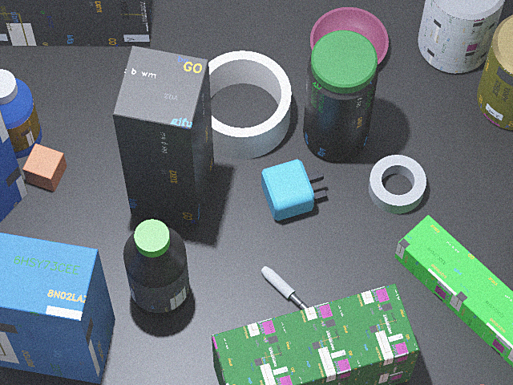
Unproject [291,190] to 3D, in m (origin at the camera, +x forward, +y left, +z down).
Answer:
(1.354, -0.033, -0.002)

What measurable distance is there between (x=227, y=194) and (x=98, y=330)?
0.212 metres

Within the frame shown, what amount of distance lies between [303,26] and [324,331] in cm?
37.2

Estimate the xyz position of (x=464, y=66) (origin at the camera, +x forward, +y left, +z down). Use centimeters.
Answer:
(143.4, -20.8, -12.6)

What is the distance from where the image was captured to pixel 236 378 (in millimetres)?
1222

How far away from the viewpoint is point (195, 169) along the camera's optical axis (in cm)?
126.9

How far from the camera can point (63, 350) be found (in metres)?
1.239

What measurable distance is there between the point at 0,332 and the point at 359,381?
12.44 inches

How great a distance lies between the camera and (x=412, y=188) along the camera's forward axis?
1.375 m

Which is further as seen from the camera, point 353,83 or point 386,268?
point 386,268

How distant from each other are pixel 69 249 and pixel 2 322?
87 mm

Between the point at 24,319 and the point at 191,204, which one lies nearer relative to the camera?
the point at 24,319

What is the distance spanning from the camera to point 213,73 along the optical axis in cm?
140.1

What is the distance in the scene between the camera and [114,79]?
4.743 feet

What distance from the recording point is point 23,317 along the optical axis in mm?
1175

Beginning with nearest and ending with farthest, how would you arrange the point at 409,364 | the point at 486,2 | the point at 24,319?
the point at 24,319, the point at 409,364, the point at 486,2

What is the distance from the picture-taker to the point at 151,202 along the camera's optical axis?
4.418 feet
